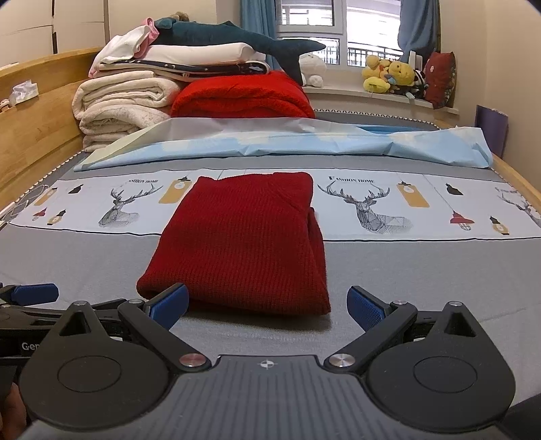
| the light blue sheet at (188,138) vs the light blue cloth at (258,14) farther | The light blue cloth |
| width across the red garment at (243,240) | 248 mm |
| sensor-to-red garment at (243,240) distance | 342 mm |
